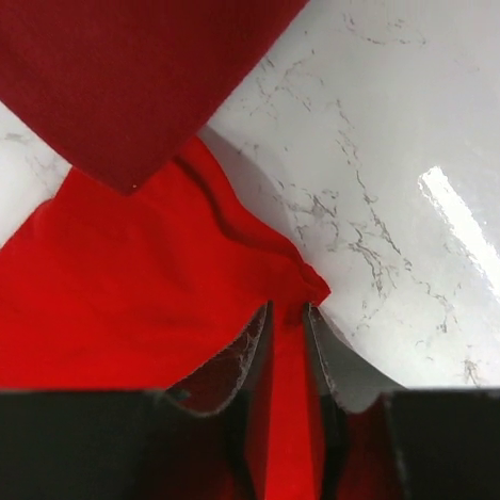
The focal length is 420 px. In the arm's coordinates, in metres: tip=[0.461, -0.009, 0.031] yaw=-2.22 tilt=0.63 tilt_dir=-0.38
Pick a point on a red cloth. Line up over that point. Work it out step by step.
Red cloth: pixel (117, 80)
Where the gripper would land: (293, 301)
Gap right in the image ≈ -0.036 m
Gap up in the image ≈ 0.076 m
Image right, in the arm's axes = (cos(yaw), sin(yaw)) = (cos(-2.22), sin(-2.22)) = (-0.605, -0.797)
Image up, in the arm's axes = (-sin(yaw), cos(yaw)) = (0.797, -0.605)
Move = gap right * image right + gap up * image up = -0.036 * (-0.605, -0.797) + 0.076 * (0.797, -0.605) = (0.082, -0.017) m
Target = tip + move = (0.461, -0.009) + (0.082, -0.017) = (0.543, -0.026) m
Distance to move = sqrt(0.082^2 + (-0.017)^2) = 0.084 m
Lined up before moving (within 0.02 m)? 0.084 >= 0.02, so no
